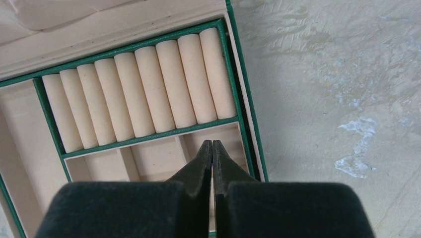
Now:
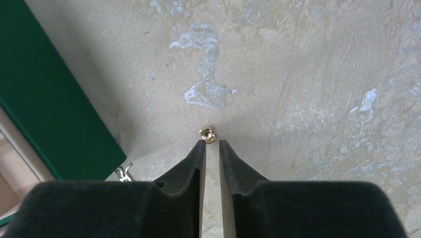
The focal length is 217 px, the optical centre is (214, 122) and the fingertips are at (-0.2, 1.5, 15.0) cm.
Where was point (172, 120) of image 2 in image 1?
[318, 177]
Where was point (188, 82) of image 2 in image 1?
[342, 154]
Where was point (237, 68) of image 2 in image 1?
[382, 154]
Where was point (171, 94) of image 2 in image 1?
[325, 159]
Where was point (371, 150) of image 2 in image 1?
out of view
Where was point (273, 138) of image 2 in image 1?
[392, 208]
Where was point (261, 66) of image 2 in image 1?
[401, 157]
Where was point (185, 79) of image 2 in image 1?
[340, 151]
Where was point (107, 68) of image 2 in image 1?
[284, 128]
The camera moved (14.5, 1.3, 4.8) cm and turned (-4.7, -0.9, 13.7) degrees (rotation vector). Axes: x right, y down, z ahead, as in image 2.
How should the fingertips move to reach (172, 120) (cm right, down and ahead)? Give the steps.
Same point in image 1: (318, 177)
Lens distortion: small
Without the rotation = (318, 177) rotated by (4.7, 0.9, -13.7) degrees = (329, 133)
Parallax in x = 329 - 172 = 157 px
Pixels from centre = 329 - 214 = 115 px
Depth = (focal length × move right - pixels from centre × move ahead) / parallax = (217 × 14.5 - 115 × 4.8) / 157 = (3146.5 - 552) / 157 = 2594.5 / 157 = 16.5 cm
Right of the camera = (x - centre x) × depth / focal length = (172 - 214) × 16.5 / 217 = -3.2 cm
Down from the camera = (y - centre y) × depth / focal length = (120 - 122) × 16.5 / 217 = -0.2 cm
Offset = (right, down, depth) - fingertips = (-3.2, -0.2, 16.5) - (-0.2, 1.5, 15.0) = (-3.0, -1.7, 1.5) cm
Between the fingers? no
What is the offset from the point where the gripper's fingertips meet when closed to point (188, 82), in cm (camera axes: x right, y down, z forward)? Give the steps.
Same point in image 1: (342, 154)
Lens distortion: small
Without the rotation = (342, 154) rotated by (4.7, 0.9, -13.7) degrees = (348, 105)
Parallax in x = 348 - 188 = 160 px
Pixels from centre = 348 - 214 = 134 px
Depth = (focal length × move right - pixels from centre × move ahead) / parallax = (217 × 14.5 - 134 × 4.8) / 160 = (3146.5 - 643.2) / 160 = 2503.3 / 160 = 15.6 cm
Right of the camera = (x - centre x) × depth / focal length = (188 - 214) × 15.6 / 217 = -1.9 cm
Down from the camera = (y - centre y) × depth / focal length = (82 - 122) × 15.6 / 217 = -2.9 cm
Offset = (right, down, depth) - fingertips = (-1.9, -2.9, 15.6) - (-0.2, 1.5, 15.0) = (-1.7, -4.4, 0.6) cm
Between the fingers? no
